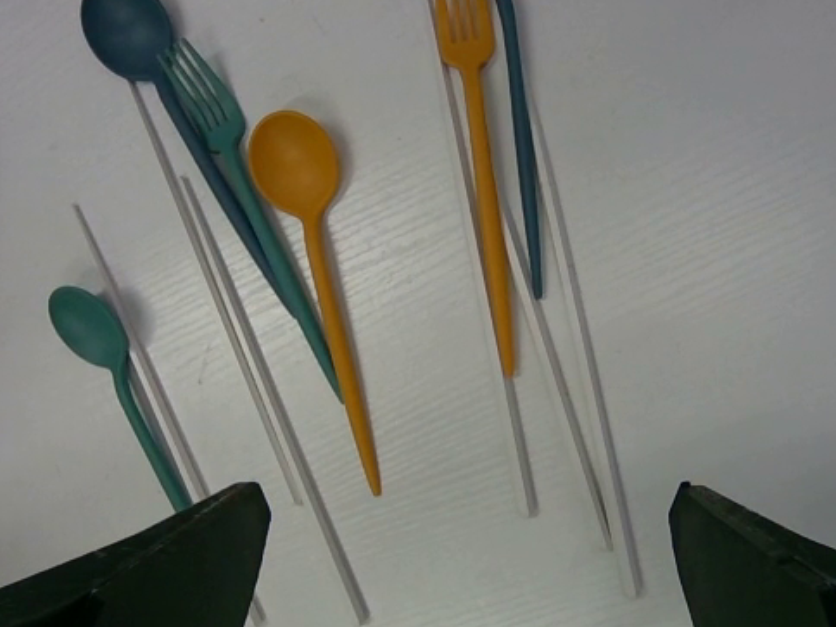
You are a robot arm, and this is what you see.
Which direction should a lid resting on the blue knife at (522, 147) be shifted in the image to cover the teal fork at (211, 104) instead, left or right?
left
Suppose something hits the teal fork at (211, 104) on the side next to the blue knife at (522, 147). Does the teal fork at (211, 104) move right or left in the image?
left
